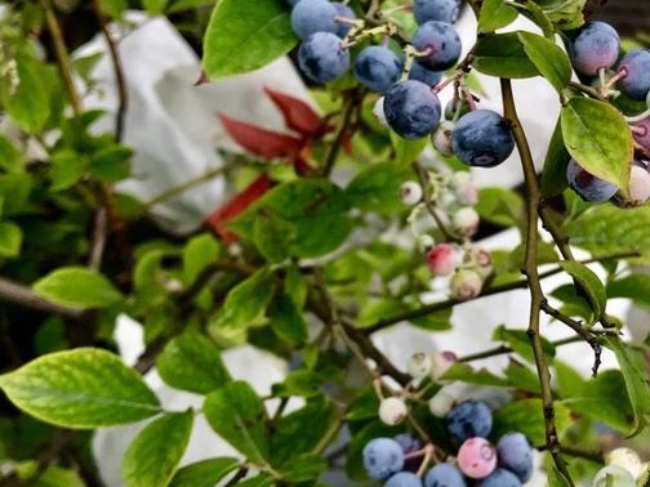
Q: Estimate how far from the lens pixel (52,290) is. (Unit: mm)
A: About 533mm
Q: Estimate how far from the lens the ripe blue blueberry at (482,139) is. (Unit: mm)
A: About 334mm
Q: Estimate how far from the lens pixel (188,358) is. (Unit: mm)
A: About 450mm
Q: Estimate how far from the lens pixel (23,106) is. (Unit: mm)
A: About 555mm
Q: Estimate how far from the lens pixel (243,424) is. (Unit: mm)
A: About 428mm
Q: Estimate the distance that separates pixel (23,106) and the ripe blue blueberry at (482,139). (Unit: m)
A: About 0.282m
